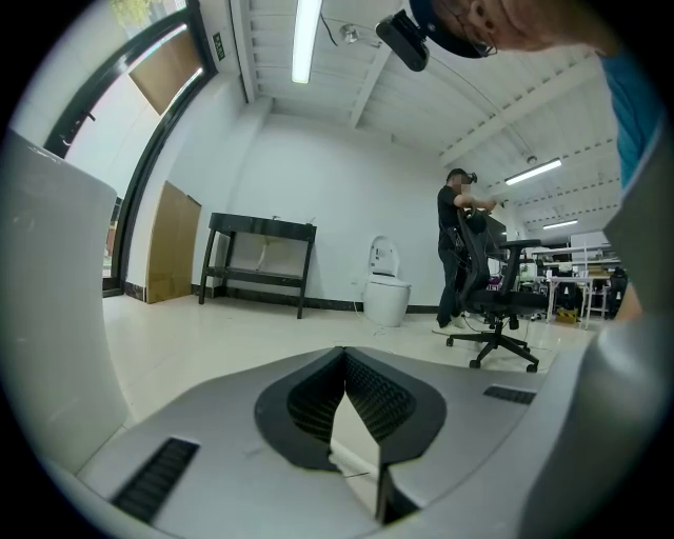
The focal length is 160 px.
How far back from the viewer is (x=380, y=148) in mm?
2195

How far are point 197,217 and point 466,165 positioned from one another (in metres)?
4.665

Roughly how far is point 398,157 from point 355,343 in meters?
2.788

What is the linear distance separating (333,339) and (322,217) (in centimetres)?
147.0

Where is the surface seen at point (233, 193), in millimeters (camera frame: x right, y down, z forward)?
(-1303, -886, 1626)

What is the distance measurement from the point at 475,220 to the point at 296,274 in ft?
6.025

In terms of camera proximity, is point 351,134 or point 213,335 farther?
point 351,134

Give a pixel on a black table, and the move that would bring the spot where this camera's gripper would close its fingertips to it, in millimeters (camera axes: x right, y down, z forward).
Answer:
[259,259], offset (-975, -129, 1676)

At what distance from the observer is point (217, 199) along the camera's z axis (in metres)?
1.503

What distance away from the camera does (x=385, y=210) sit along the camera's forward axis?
2.165 metres

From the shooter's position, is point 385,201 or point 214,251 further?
point 385,201

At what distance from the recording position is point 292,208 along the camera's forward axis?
189.1 centimetres

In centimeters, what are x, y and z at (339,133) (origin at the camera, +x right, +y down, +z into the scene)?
(-1.3, -206.5, 205.2)

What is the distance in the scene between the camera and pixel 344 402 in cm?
46.7

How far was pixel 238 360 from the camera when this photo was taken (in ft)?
1.972

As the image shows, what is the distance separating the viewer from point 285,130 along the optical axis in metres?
1.871

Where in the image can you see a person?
(459, 247)

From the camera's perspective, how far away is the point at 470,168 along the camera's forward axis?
8.314 ft

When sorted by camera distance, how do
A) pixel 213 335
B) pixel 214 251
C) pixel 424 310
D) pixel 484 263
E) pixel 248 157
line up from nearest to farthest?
pixel 213 335 < pixel 484 263 < pixel 214 251 < pixel 248 157 < pixel 424 310
